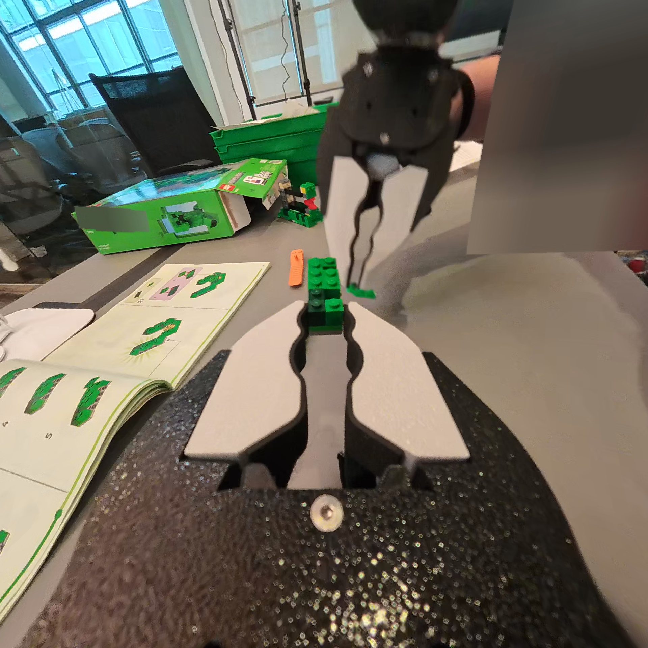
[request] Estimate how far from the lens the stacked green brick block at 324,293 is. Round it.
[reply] approximately 13 cm
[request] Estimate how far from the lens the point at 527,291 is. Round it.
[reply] approximately 24 cm
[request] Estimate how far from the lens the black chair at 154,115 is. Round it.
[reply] approximately 113 cm
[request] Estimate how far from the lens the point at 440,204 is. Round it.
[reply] approximately 42 cm
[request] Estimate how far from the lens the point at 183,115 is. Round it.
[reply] approximately 123 cm
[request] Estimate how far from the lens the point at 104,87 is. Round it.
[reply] approximately 100 cm
